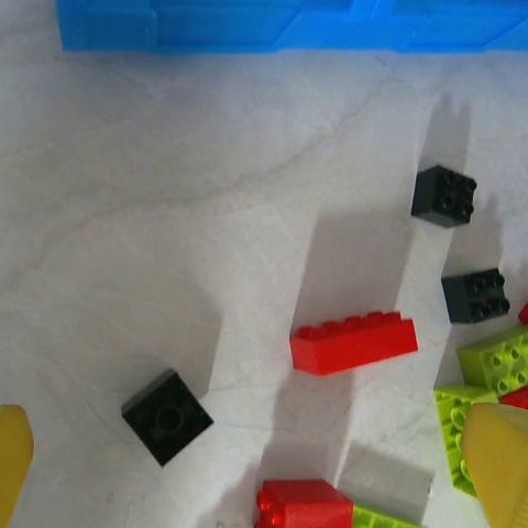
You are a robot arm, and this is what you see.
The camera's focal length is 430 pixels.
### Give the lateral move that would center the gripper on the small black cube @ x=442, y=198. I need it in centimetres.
right 12.4 cm

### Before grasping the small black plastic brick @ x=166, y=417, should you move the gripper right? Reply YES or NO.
NO

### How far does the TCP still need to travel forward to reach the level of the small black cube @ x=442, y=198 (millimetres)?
189 mm

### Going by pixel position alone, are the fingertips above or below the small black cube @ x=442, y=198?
below

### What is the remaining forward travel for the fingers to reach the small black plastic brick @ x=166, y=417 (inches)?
3.4 in

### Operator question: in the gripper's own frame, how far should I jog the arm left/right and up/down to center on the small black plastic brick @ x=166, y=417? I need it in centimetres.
left 3.7 cm and down 8.3 cm

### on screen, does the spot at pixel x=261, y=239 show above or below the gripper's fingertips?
above

